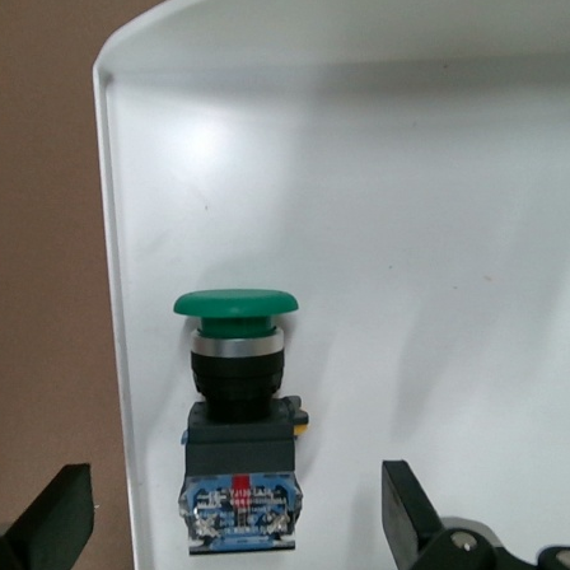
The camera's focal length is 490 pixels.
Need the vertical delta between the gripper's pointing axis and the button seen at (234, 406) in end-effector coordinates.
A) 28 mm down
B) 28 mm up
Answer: B)
